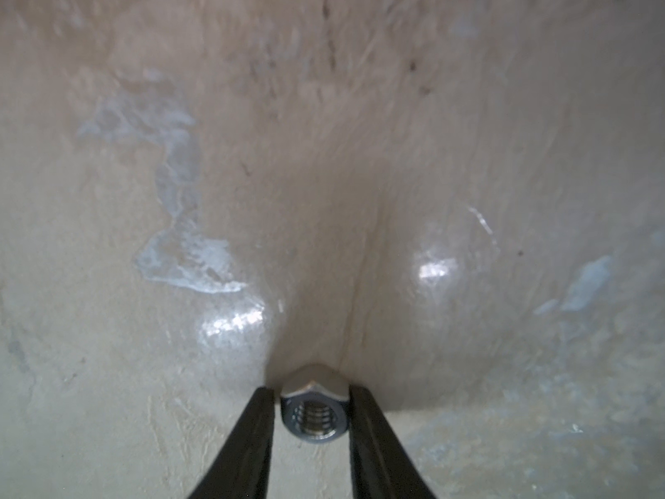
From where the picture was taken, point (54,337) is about 9.4 centimeters away.
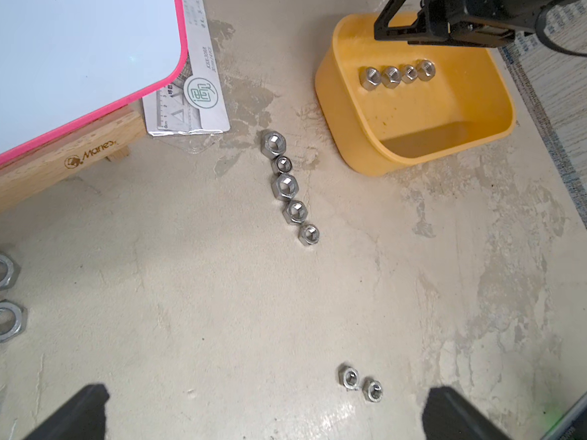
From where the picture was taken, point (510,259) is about 44.7 centimeters away.
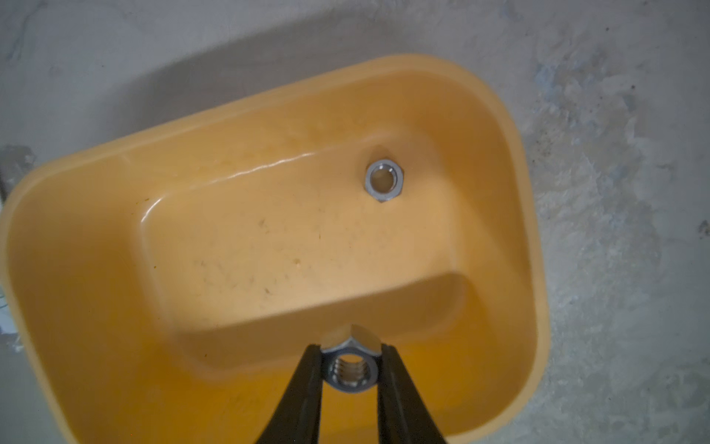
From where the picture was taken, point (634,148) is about 15.9 centimeters away.
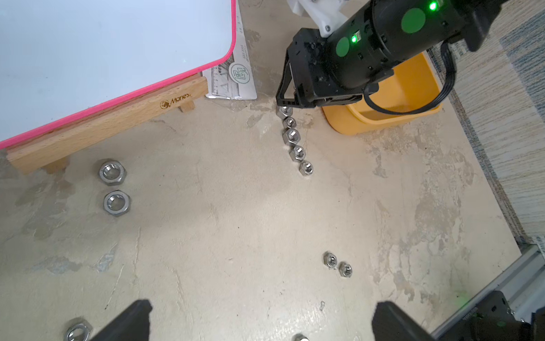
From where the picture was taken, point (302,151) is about 35.9 centimeters away.
